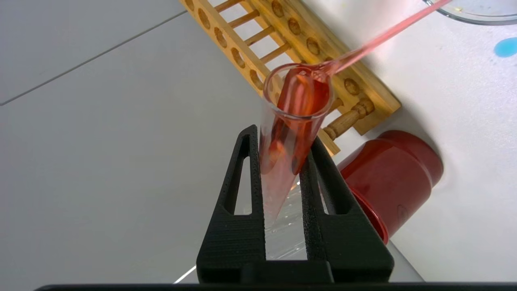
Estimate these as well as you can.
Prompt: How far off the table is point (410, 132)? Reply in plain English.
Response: Point (410, 132) is 0 in above the table.

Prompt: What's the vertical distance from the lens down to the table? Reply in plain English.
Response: The lens's height over the table is 7 in.

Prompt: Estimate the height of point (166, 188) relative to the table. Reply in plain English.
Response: Point (166, 188) is 9 in above the table.

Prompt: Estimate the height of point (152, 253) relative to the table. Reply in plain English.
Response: Point (152, 253) is 12 in above the table.

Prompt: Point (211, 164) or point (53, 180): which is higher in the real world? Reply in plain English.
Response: Of point (211, 164) and point (53, 180), point (53, 180) is higher.

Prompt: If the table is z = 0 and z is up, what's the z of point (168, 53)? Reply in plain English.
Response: Point (168, 53) is 4 in above the table.

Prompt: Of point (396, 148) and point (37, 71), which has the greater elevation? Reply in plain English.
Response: The one that's higher is point (37, 71).

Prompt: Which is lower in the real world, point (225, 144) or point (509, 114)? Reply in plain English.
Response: Of point (225, 144) and point (509, 114), point (509, 114) is lower.

